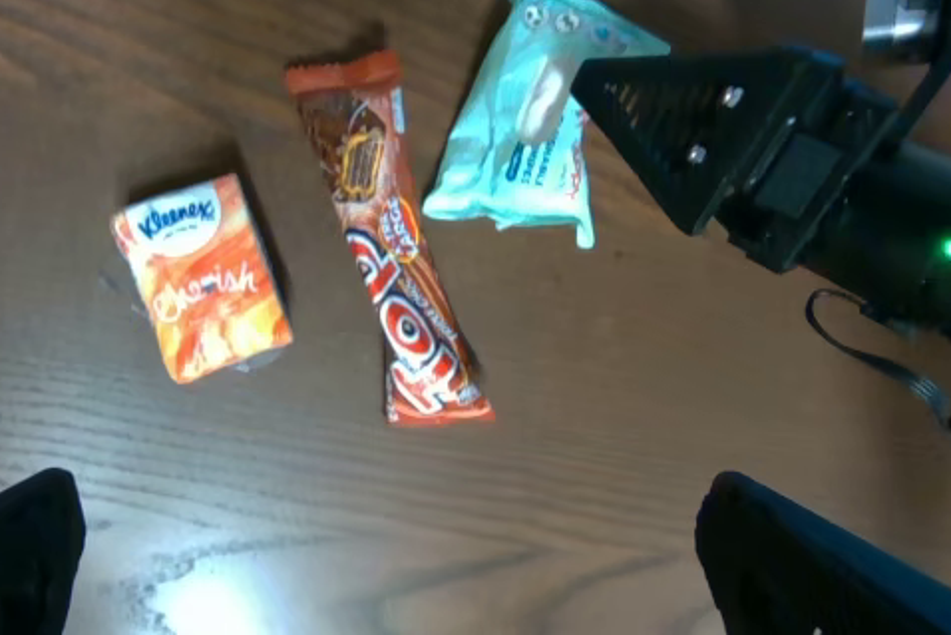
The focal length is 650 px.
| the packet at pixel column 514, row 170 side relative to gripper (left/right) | right |
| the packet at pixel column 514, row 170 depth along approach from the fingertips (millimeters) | 207 |
